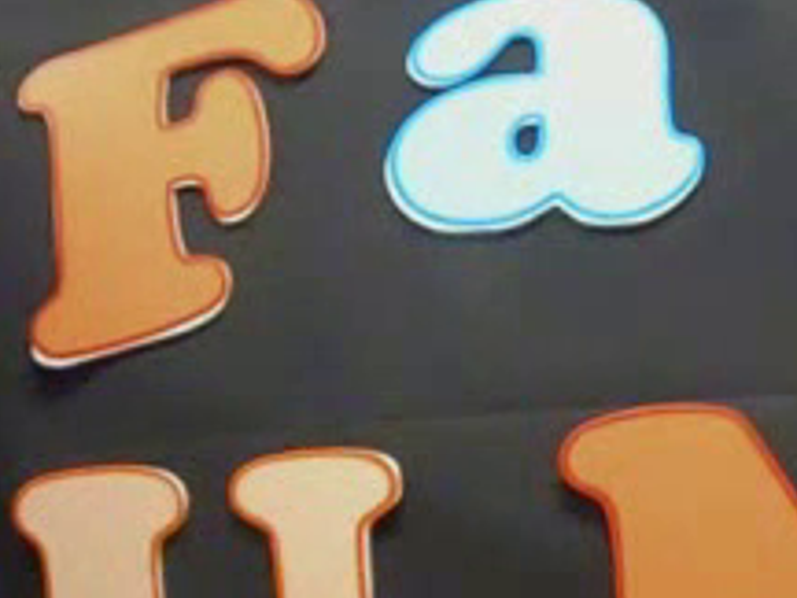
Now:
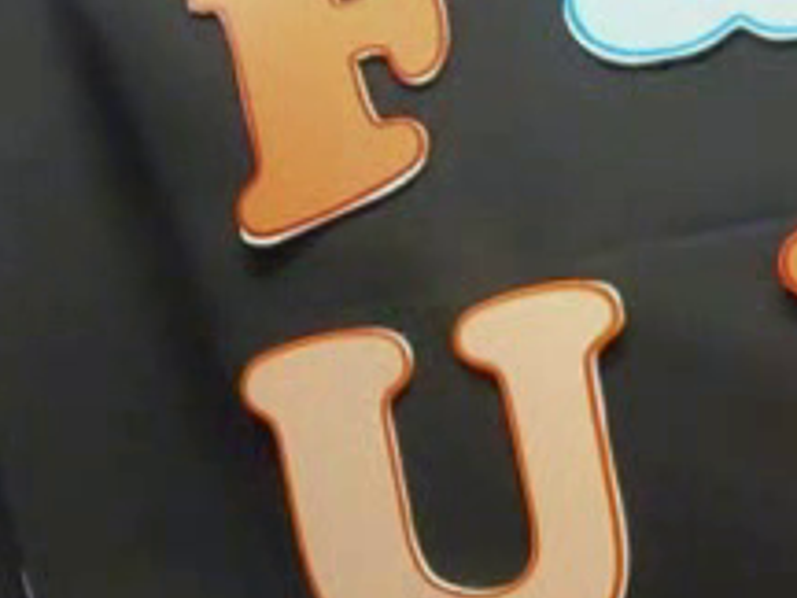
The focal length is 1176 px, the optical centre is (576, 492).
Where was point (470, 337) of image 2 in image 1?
[246, 491]
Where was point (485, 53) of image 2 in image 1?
[302, 199]
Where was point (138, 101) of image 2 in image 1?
out of view
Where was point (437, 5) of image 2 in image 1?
[263, 141]
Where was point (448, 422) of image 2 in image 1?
[216, 572]
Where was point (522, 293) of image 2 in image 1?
[302, 454]
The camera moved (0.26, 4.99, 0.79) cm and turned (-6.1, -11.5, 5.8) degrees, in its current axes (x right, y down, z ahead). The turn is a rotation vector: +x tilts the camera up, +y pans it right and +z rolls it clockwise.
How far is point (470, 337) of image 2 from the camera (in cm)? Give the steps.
In image 1: (246, 491)
Lens distortion: too large to triangulate
Estimated depth ≈ 86.1 cm
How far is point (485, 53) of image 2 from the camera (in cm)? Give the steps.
In image 1: (302, 199)
Lens distortion: too large to triangulate
Estimated depth ≈ 85.7 cm
